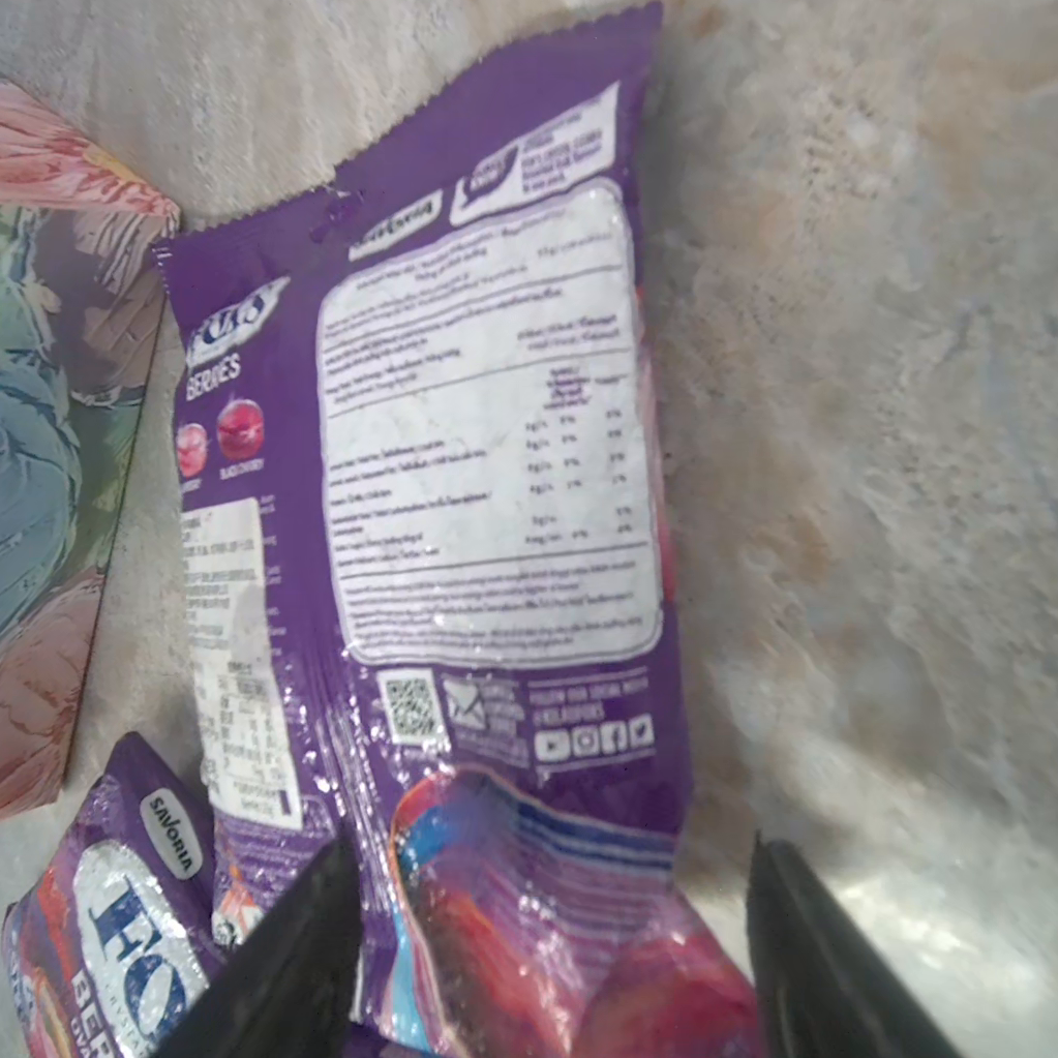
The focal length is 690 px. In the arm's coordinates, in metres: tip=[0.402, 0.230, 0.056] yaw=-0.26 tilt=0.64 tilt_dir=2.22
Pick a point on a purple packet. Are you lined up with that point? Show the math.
Purple packet: at (108, 950)
Where the gripper would land if it went straight down: (578, 846)
Gap right in the picture ≈ -0.147 m
Gap up in the picture ≈ -0.074 m
Picture right, in the arm's axes = (cos(yaw), sin(yaw)) = (cos(-0.26), sin(-0.26)) = (0.966, -0.257)
Picture up, in the arm's axes = (-sin(yaw), cos(yaw)) = (0.257, 0.966)
Move = gap right × picture right + gap up × picture up = -0.147 × (0.966, -0.257) + (-0.074) × (0.257, 0.966) = (-0.161, -0.034) m
Goal = tip + move = (0.402, 0.230) + (-0.161, -0.034) = (0.241, 0.196) m
Length of the move = √((-0.161)² + (-0.034)²) = 0.165 m
Lined up (within 0.02 m)? 0.165 ≥ 0.02, so no
